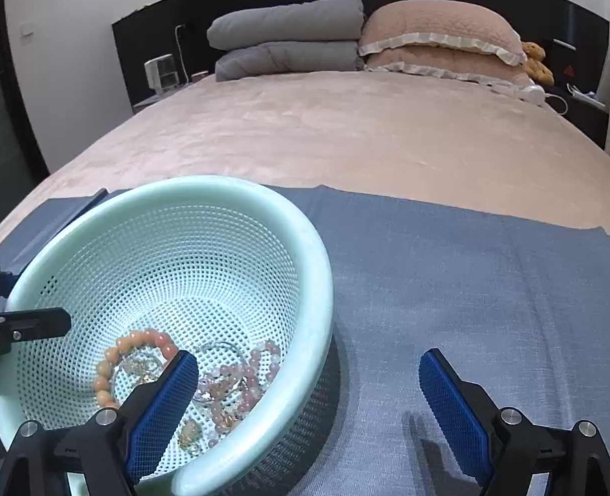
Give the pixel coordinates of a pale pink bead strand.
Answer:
[251,382]

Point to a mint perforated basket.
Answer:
[325, 278]

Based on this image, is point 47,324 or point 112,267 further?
point 112,267

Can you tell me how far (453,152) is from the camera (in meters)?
0.385

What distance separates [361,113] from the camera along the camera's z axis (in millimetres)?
535

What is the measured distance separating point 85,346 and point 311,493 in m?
0.184

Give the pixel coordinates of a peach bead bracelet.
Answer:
[125,346]

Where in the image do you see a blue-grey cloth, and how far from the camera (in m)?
(480, 278), 0.210 m

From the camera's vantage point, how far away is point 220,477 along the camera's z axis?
0.234 ft

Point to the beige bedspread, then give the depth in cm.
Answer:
(355, 127), 47.3 cm

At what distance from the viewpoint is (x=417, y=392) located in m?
0.154

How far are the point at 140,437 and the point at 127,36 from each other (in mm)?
2288

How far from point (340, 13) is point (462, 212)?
3.409ft

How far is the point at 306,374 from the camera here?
9.7 centimetres

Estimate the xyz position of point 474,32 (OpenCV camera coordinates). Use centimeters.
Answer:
(60.1, -79.2, 77.8)

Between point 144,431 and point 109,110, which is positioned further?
point 109,110

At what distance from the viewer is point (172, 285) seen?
224 millimetres

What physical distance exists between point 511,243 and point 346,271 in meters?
0.160

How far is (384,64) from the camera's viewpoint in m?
0.997

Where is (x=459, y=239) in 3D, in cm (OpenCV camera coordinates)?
(13.5, -0.9, 24.6)

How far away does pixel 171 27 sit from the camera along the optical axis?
4.416 ft

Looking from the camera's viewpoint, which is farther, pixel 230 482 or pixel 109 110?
pixel 109 110
